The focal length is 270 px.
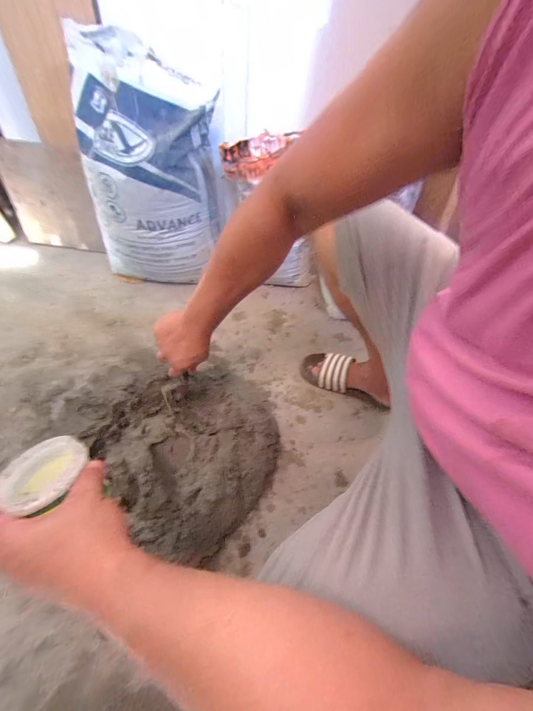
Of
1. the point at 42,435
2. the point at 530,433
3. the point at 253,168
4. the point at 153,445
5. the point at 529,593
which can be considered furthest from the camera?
the point at 253,168

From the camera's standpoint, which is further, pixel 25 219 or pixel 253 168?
pixel 25 219

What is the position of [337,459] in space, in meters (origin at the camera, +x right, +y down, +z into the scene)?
(0.164, 0.240, 0.626)

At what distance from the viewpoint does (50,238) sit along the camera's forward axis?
1006 millimetres

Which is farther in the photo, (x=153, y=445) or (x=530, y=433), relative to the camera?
(x=153, y=445)

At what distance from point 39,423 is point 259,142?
32.10 inches

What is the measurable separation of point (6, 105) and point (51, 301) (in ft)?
2.898

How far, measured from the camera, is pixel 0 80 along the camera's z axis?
0.967 m

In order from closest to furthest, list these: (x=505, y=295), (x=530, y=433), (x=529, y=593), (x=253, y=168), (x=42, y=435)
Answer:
(x=530, y=433), (x=505, y=295), (x=529, y=593), (x=42, y=435), (x=253, y=168)

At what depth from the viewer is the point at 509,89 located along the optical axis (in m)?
0.147

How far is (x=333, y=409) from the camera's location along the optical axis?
27.21 inches

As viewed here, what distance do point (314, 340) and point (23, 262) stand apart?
1042 mm

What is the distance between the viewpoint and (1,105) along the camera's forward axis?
1.041m

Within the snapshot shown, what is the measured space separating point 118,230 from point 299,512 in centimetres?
85.0

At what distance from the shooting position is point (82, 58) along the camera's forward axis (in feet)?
2.038

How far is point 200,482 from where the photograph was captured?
0.519m

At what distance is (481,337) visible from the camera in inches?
7.98

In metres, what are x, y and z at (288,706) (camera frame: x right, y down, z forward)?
(0.012, 0.185, 0.143)

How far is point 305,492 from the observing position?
0.574m

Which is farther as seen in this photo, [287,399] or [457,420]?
[287,399]

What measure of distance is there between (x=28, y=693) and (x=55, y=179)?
1.180 meters

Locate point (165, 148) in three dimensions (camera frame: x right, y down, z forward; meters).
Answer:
(-0.222, -0.455, 0.597)

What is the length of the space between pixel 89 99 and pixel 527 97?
0.840 m
